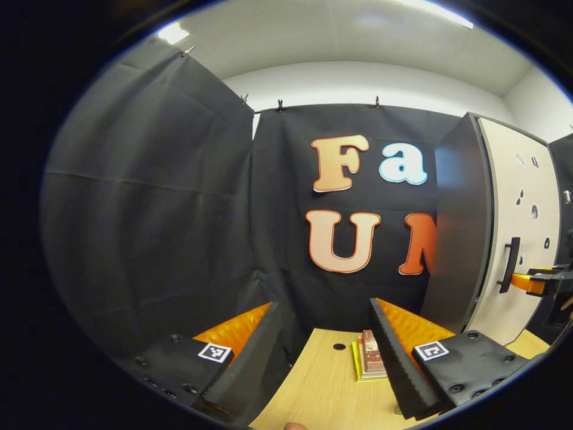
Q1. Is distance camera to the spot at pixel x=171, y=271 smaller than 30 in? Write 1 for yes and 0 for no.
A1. 1

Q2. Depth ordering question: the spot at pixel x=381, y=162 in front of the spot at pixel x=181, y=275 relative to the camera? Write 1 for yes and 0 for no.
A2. 0

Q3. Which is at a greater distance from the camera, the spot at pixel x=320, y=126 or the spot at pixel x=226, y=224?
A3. spot at pixel x=320, y=126

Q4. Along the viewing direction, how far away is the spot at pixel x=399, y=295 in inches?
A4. 27.4

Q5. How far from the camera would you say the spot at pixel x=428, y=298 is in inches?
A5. 20.5

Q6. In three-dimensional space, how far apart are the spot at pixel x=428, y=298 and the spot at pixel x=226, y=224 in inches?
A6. 35.5

